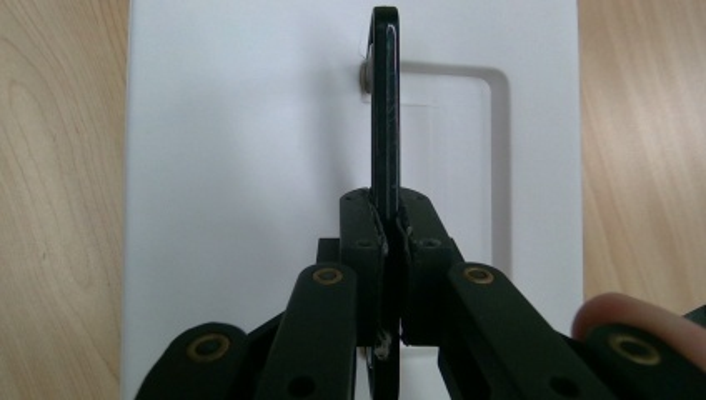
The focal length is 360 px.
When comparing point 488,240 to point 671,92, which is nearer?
point 488,240

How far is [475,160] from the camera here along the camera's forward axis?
20.2cm

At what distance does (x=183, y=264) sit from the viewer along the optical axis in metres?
0.16

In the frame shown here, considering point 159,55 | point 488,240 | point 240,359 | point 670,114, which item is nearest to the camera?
point 240,359

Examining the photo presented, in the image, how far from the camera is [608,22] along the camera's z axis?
0.23m

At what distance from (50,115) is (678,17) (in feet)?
1.23

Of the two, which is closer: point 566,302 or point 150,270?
point 150,270

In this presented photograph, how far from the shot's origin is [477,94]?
20.2 cm

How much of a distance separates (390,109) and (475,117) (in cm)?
12.4

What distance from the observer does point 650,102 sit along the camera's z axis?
0.23 m

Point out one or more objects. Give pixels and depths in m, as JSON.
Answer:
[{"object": "black handle", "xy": [383, 100], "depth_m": 0.095}, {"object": "lid", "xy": [250, 167], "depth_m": 0.170}]

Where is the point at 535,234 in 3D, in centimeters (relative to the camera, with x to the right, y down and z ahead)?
(10.5, 1.9, 20.6)

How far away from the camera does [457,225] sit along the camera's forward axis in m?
0.20

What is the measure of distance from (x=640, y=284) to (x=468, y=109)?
0.16 m

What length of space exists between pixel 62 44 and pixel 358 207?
181mm

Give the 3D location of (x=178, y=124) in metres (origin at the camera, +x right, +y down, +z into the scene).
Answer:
(-0.078, -0.035, 0.162)

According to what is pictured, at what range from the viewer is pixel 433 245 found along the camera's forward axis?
0.260ft

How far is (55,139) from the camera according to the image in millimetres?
175
